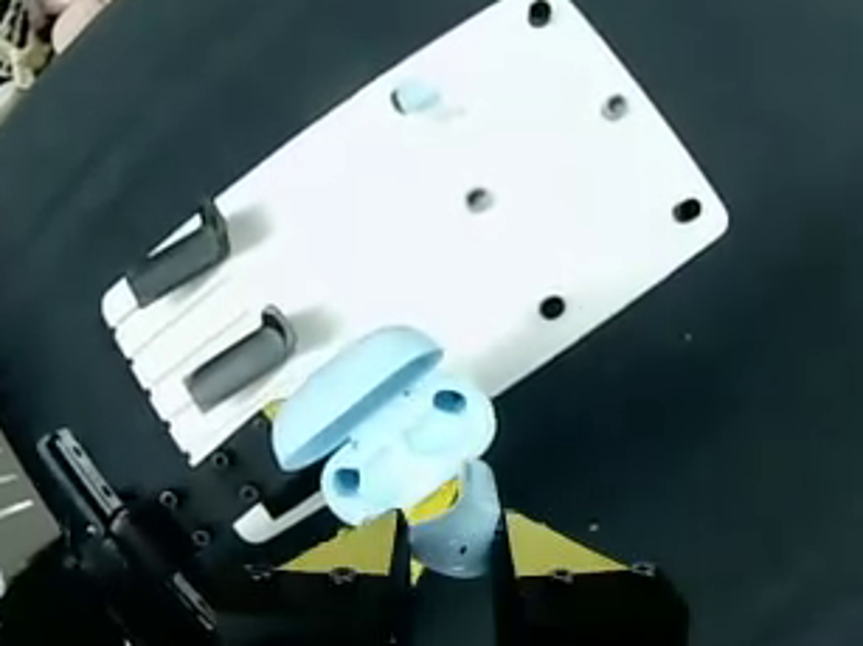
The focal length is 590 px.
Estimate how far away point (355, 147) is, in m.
0.280
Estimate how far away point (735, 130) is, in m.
0.275
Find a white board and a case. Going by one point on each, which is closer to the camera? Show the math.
White board: pixel (527, 189), depth: about 27.4 cm
Case: pixel (380, 419), depth: about 14.4 cm
Comparison: 14.4 < 27.4
Closer: case
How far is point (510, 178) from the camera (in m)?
0.274
